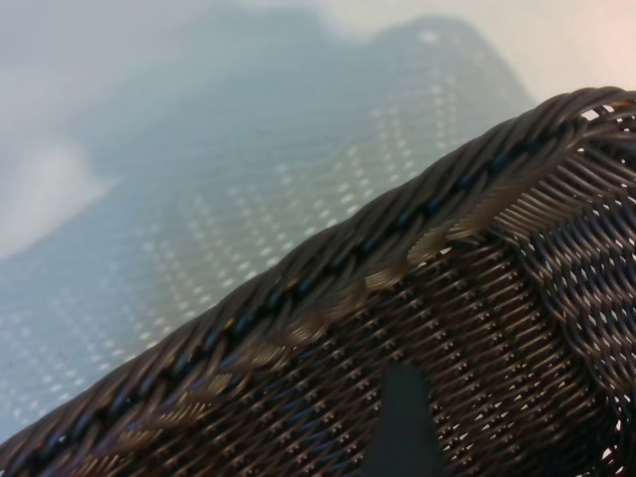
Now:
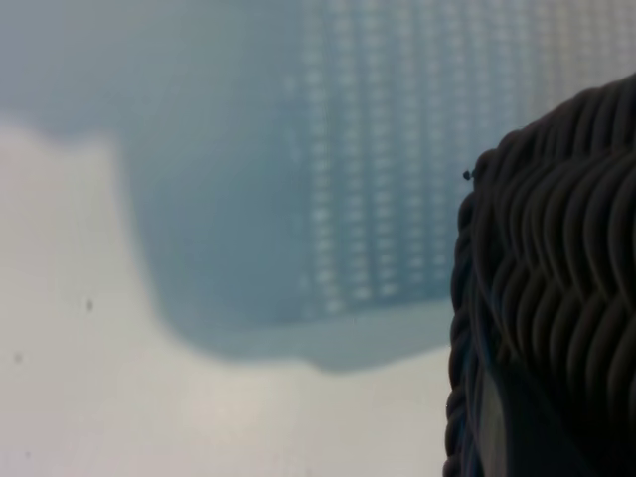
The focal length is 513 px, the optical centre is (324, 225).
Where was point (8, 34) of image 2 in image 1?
out of view
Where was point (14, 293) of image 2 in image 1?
out of view
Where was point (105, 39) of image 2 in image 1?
out of view
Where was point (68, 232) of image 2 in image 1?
out of view
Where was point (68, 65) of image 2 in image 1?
out of view
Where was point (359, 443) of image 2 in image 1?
out of view
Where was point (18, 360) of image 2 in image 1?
out of view
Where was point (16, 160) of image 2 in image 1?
out of view
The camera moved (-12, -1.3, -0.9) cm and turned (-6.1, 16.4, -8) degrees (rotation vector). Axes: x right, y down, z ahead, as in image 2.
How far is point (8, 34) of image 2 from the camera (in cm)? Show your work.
Same point in image 1: out of view, so can't triangulate
Estimated depth ≈ 16.6 cm
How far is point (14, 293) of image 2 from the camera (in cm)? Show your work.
Same point in image 1: out of view, so can't triangulate
Estimated depth ≈ 18.3 cm
